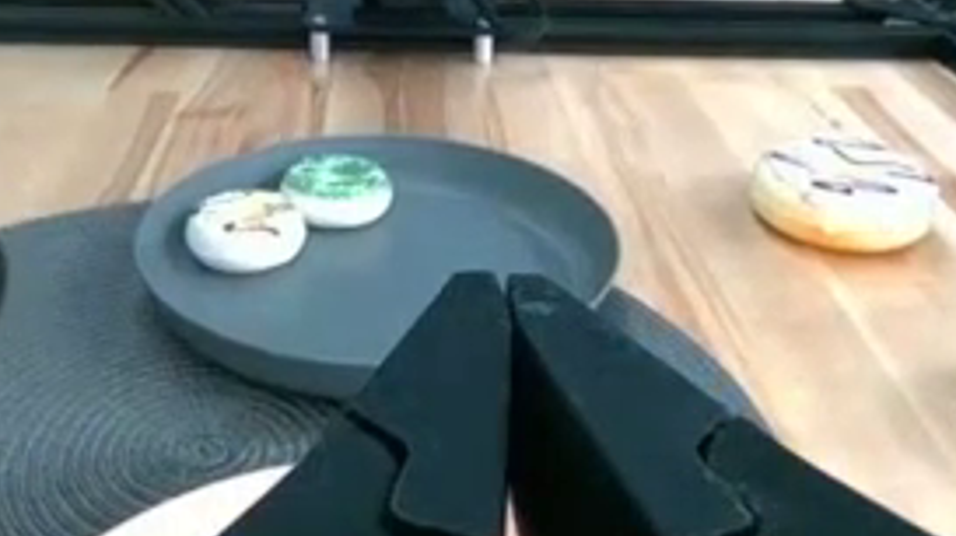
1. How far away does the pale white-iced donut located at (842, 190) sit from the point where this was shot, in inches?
20.0
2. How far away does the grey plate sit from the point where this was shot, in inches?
16.8
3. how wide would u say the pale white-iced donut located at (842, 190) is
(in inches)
3.1
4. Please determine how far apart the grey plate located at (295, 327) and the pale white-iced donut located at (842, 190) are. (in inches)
10.0
